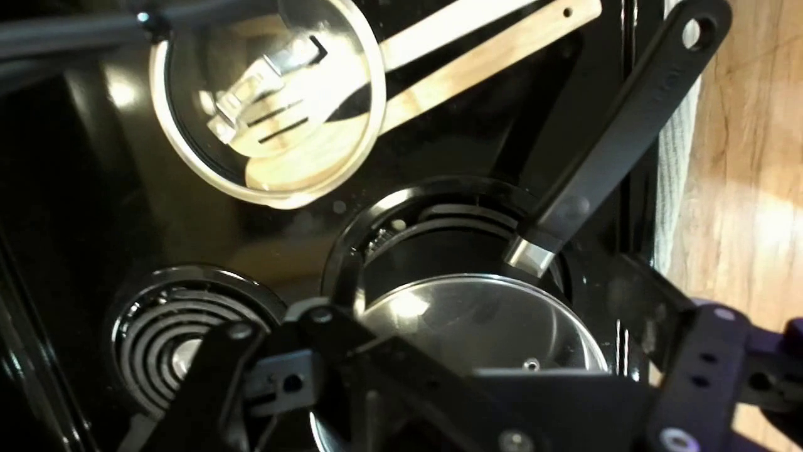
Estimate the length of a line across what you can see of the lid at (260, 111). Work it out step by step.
Actual size ≈ 17.3 cm
Opposite edges: (173, 145), (382, 65)
Apparent size = √((382 - 173)² + (145 - 65)²) = 224 px
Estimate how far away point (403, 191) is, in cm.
37.7
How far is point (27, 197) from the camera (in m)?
0.38
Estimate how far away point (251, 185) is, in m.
0.37
